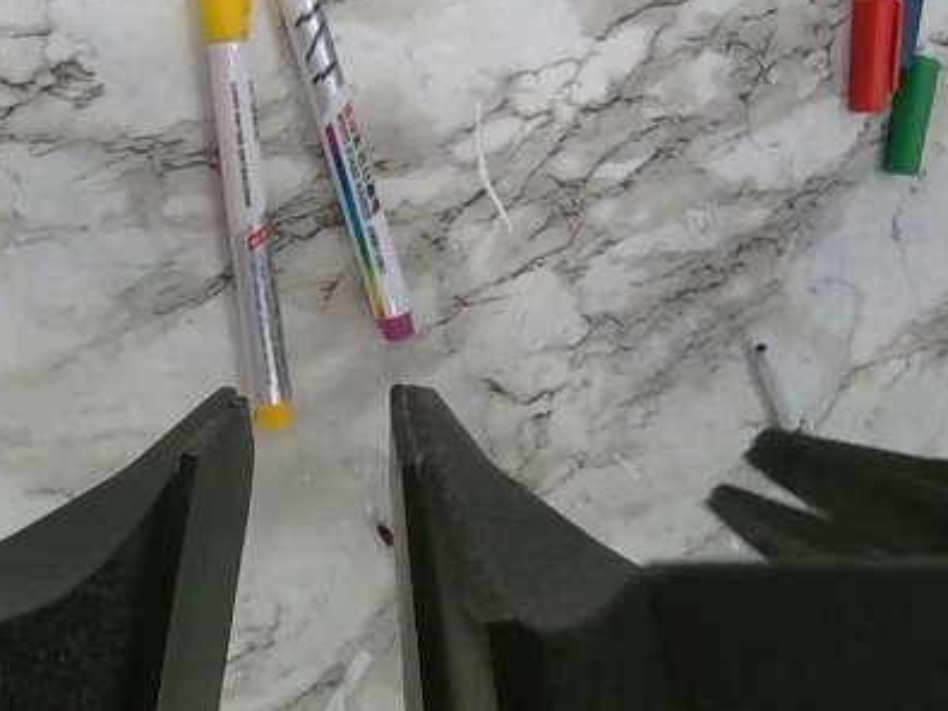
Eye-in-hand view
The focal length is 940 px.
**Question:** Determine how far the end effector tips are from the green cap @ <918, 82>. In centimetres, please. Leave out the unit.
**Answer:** 28.6

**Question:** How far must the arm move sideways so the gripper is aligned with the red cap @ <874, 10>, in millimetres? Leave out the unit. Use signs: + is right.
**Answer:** 182

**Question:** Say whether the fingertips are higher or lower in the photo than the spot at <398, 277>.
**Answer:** lower

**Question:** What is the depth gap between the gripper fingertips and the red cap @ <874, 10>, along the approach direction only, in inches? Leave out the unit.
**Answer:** 7.6

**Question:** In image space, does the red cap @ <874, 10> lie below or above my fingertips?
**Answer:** above

